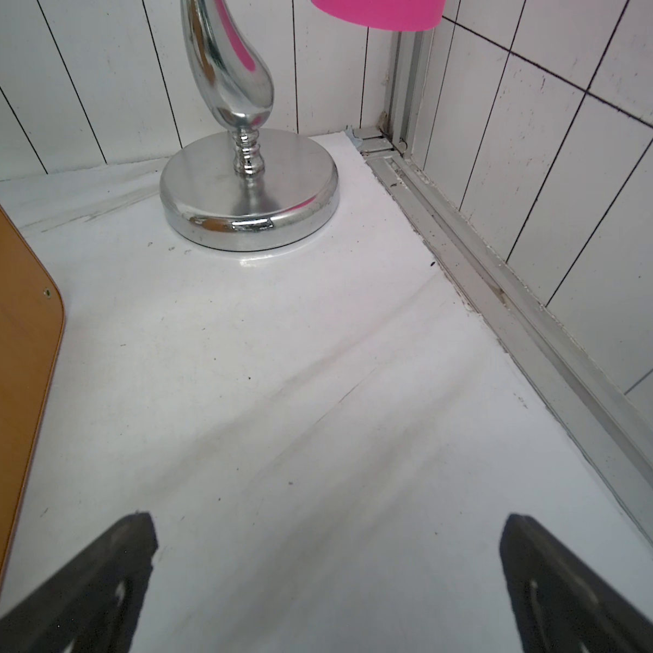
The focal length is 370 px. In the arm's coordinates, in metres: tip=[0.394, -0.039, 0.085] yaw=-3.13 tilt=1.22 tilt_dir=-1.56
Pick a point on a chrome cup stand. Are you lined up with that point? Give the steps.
Chrome cup stand: at (250, 193)
Going straight down, the gripper lands at: (330, 592)
Offset right in the image ~ -0.068 m
Offset up in the image ~ 0.242 m
Image right, in the arm's axes = (cos(yaw), sin(yaw)) = (cos(-3.13), sin(-3.13)) = (-1.000, -0.012)
Image up, in the arm's axes = (-sin(yaw), cos(yaw)) = (0.012, -1.000)
Move = offset right * image right + offset up * image up = -0.068 * (-1.000, -0.012) + 0.242 * (0.012, -1.000) = (0.071, -0.241) m
Target = tip + move = (0.394, -0.039) + (0.071, -0.241) = (0.465, -0.280) m
Length of the move = sqrt(0.071**2 + (-0.241)**2) = 0.251 m
Lined up (within 0.02 m)? 0.251 >= 0.02, so no
